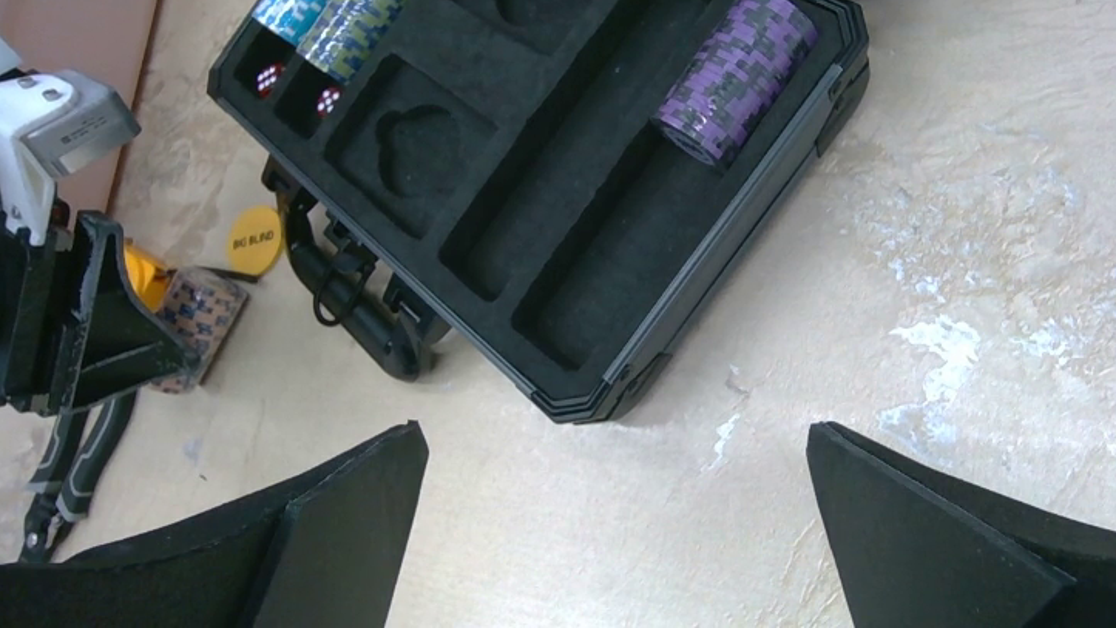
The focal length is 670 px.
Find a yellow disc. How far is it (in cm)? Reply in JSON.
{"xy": [257, 227], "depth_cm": 43.3}
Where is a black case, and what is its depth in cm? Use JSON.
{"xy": [490, 168], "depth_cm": 31.4}
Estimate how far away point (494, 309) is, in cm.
29.6
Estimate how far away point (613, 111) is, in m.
0.321
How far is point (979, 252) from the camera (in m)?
0.280
